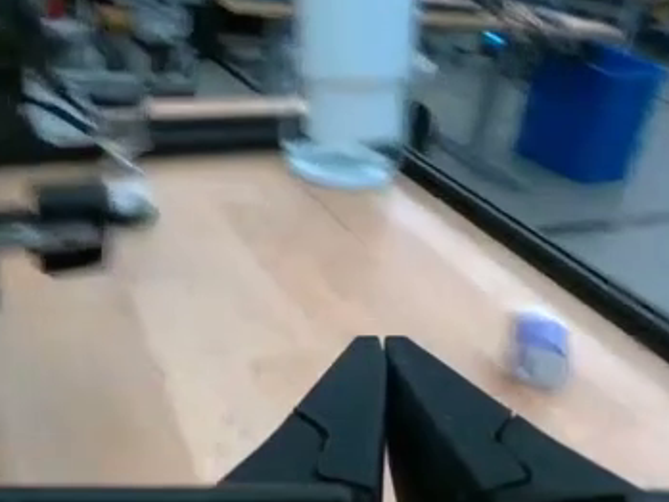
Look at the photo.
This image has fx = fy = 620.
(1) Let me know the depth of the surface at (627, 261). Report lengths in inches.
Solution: 96.1
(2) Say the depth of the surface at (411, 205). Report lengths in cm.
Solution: 56.9
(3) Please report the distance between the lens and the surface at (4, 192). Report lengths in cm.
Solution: 49.5
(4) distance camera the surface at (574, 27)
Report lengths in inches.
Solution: 106.4
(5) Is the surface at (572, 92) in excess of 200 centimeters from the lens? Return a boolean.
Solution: True
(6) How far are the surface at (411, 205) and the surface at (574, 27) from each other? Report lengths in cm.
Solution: 251.3
